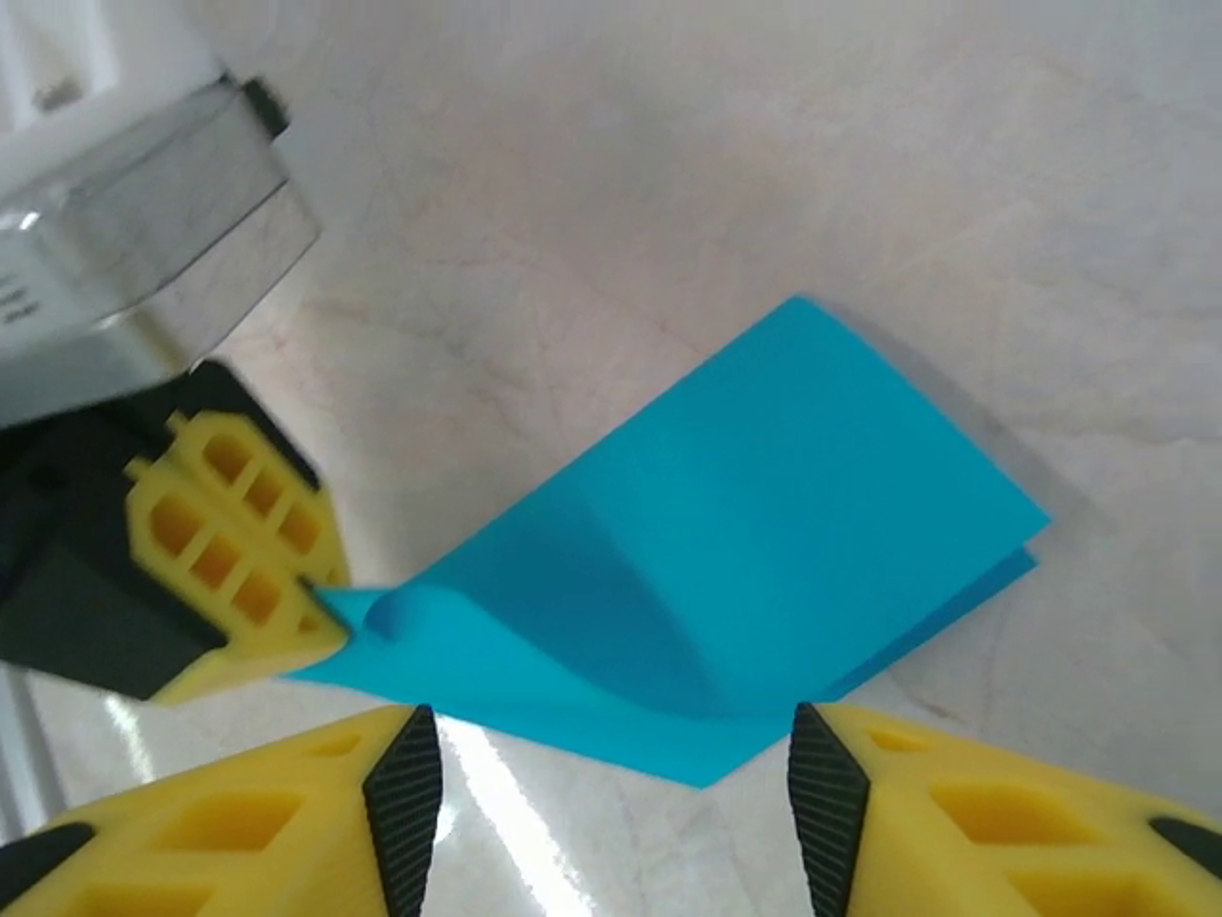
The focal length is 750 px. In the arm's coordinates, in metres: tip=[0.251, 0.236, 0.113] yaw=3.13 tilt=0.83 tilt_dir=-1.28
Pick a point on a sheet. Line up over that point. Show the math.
Sheet: at (764, 516)
Where the gripper would land: (741, 728)
Error right in the picture ≈ 0.009 m
Error up in the picture ≈ 0.053 m
Picture right, in the arm's axes = (cos(yaw), sin(yaw)) = (cos(3.13), sin(3.13)) = (-1.000, 0.012)
Picture up, in the arm's axes = (-sin(yaw), cos(yaw)) = (-0.012, -1.000)
Move = error right × picture right + error up × picture up = 0.009 × (-1.000, 0.012) + 0.053 × (-0.012, -1.000) = (-0.010, -0.053) m
New position = tip + move = (0.251, 0.236) + (-0.010, -0.053) = (0.241, 0.183) m
Length of the move = √((-0.010)² + (-0.053)²) = 0.054 m
Lined up to begin with (within 0.02 m)? 0.054 ≥ 0.02, so no
